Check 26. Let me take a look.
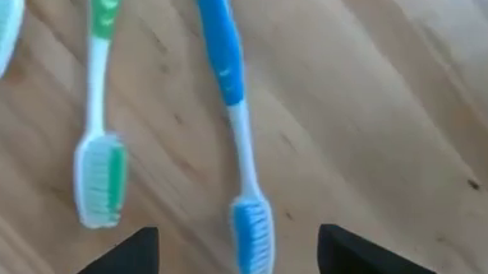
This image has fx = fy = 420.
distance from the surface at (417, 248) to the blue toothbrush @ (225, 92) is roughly 97 mm
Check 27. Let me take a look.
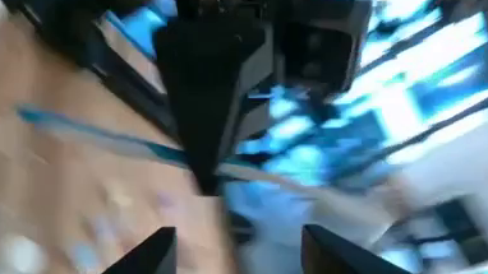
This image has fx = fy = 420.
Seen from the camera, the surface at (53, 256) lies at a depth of 351 mm.
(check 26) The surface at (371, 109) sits 160 mm from the camera.
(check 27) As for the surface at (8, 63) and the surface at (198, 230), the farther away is the surface at (198, 230).
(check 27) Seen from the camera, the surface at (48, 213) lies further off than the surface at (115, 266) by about 298 mm.
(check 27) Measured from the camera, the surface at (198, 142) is 168 mm away.
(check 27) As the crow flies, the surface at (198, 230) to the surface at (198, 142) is 456 mm.
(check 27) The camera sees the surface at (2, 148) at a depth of 369 mm.
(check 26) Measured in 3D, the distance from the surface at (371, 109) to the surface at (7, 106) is 131 mm.
